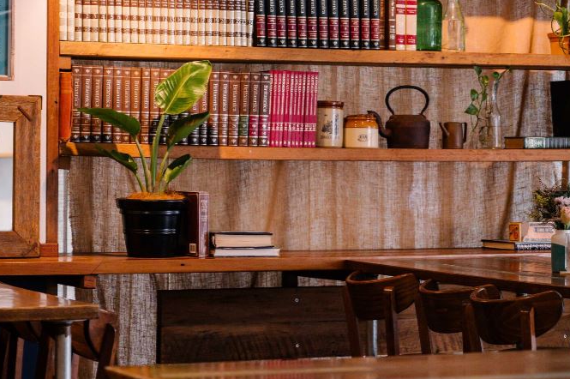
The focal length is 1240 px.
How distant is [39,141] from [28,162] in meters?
0.10

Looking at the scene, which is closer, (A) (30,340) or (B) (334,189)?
(A) (30,340)

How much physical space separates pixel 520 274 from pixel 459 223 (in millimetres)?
1541

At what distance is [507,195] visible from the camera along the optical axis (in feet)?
19.1

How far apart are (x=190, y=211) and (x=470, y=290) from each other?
155cm

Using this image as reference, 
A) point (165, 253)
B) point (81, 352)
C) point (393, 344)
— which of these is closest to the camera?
point (81, 352)

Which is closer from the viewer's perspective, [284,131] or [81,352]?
[81,352]

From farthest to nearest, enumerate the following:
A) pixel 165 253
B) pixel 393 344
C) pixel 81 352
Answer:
1. pixel 165 253
2. pixel 393 344
3. pixel 81 352

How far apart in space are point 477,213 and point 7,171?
7.19ft

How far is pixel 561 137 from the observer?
559 centimetres

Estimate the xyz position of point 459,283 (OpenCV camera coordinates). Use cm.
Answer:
(61, 33, 431)

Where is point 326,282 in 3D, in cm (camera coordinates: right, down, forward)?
(19, 42, 559)

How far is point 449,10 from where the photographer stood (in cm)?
551

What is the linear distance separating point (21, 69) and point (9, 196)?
0.51 meters

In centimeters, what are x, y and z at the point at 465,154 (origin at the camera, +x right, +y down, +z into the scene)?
(78, -15, 538)

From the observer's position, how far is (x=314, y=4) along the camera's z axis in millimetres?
5220

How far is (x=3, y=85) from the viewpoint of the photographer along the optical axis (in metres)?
4.94

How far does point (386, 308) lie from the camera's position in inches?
161

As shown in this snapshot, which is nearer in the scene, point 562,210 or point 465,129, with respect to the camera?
point 562,210

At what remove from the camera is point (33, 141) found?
4957 mm

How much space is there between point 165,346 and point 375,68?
1.61 m

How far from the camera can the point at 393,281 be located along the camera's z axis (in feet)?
13.5

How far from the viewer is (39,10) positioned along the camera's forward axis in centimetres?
497
